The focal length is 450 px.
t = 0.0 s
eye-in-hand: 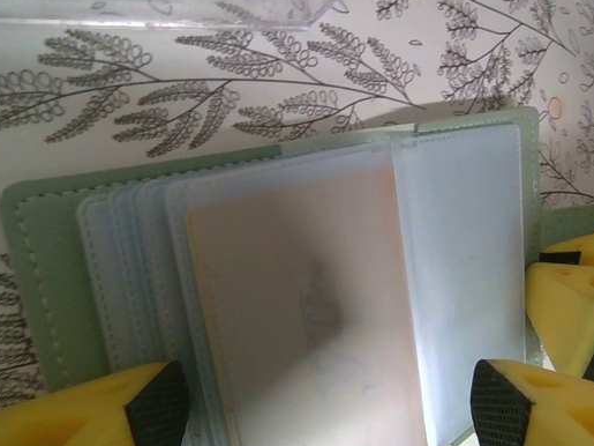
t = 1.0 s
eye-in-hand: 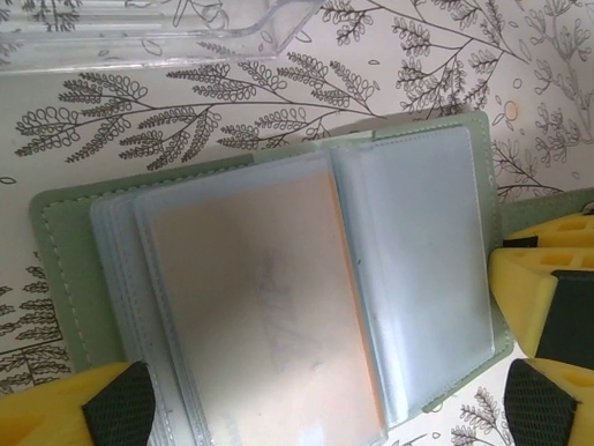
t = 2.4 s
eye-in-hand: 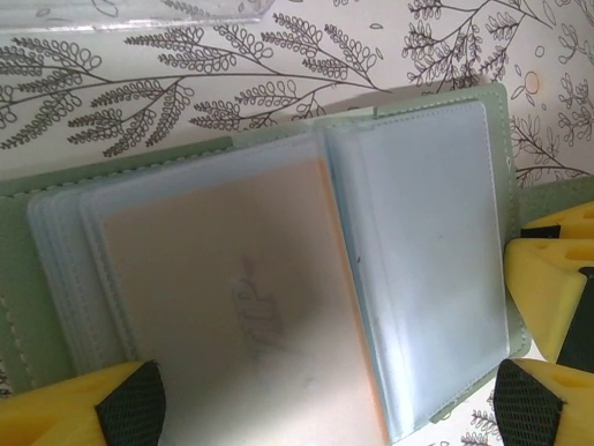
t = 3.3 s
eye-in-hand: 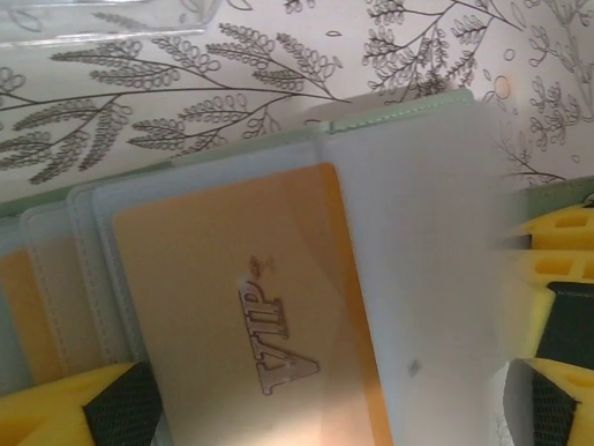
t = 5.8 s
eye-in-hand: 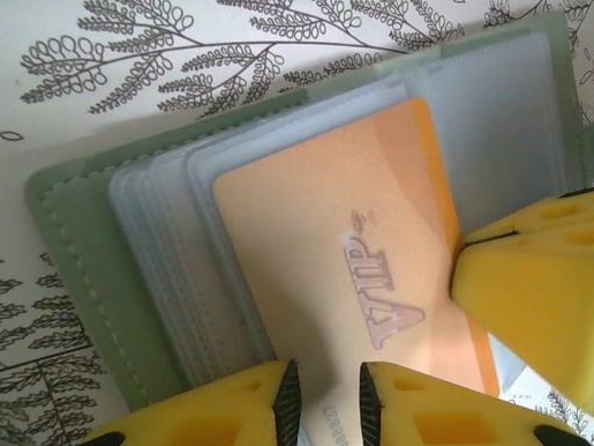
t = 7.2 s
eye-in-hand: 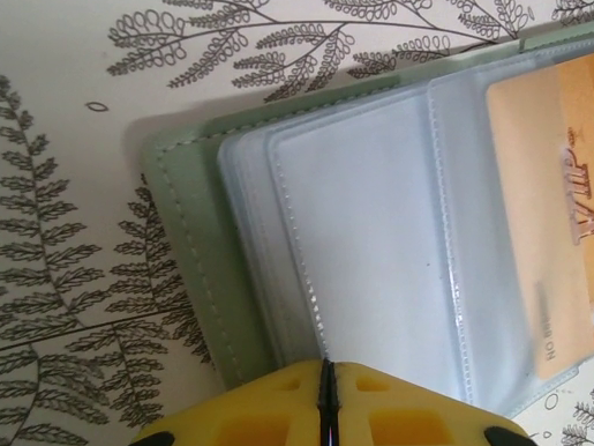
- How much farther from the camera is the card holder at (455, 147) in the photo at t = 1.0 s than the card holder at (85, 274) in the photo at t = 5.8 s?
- 0.083 m
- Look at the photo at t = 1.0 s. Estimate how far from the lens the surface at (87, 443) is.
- 0.072 m
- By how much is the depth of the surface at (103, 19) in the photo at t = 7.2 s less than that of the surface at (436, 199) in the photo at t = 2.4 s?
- 0.062 m
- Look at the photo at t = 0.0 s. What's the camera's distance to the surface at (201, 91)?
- 0.103 m
